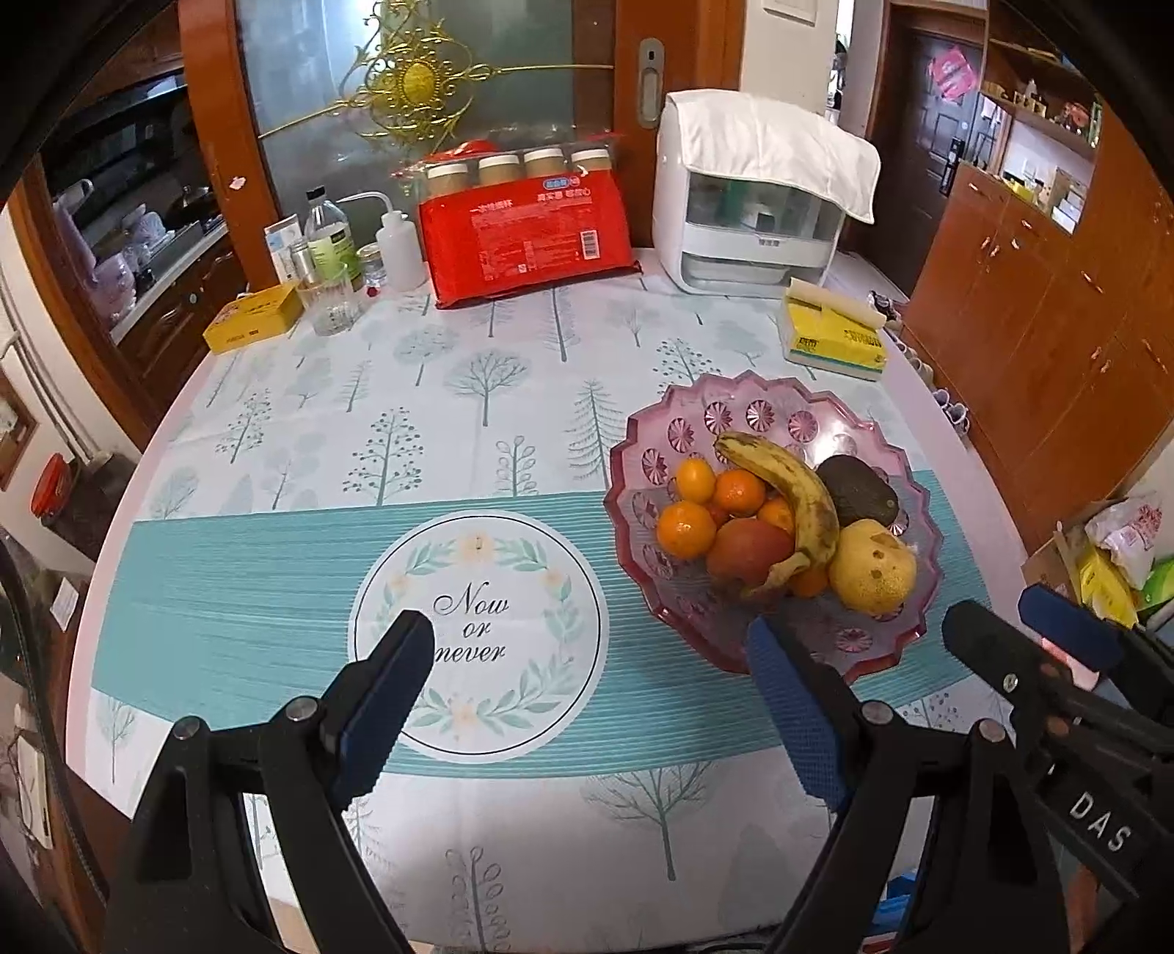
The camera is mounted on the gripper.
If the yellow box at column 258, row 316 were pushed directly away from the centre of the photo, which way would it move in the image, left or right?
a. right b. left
b
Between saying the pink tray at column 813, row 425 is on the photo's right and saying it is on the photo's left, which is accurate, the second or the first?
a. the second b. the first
b
